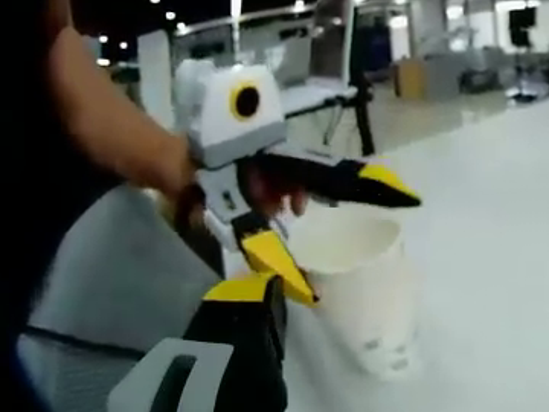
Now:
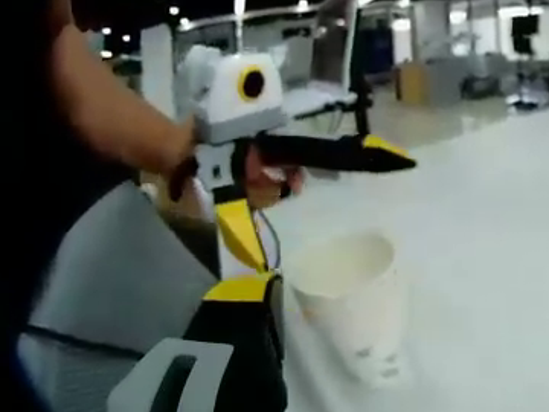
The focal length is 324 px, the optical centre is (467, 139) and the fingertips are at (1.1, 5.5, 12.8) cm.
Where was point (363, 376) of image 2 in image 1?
[372, 368]
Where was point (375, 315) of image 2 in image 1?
[383, 303]
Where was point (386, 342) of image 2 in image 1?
[394, 334]
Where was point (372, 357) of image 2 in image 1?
[381, 349]
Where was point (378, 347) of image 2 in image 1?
[387, 339]
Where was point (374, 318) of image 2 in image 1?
[381, 306]
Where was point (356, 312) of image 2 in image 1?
[363, 300]
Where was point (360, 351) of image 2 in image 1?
[369, 343]
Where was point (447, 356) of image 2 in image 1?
[455, 347]
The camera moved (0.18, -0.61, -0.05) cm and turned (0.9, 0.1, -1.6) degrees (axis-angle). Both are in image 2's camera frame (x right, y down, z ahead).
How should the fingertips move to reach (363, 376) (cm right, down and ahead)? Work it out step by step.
Same point in image 1: (372, 368)
Lens distortion: too large to triangulate
Depth by eye ~ 18.9 cm
Right of the camera ~ -7.9 cm
Down from the camera ~ 18.1 cm
From the fingertips = (right, down, depth) - fingertips = (-7.9, 18.1, 18.9) - (1.1, 5.5, 12.8) = (-9.0, 12.6, 6.1) cm
Between the fingers? no
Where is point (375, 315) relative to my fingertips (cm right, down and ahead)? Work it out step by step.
Same point in image 1: (383, 303)
Lens distortion: too large to triangulate
Depth by eye ~ 16.1 cm
Right of the camera ~ -5.2 cm
Down from the camera ~ 10.1 cm
From the fingertips = (right, down, depth) - fingertips = (-5.2, 10.1, 16.1) - (1.1, 5.5, 12.8) = (-6.3, 4.6, 3.3) cm
Between the fingers? no
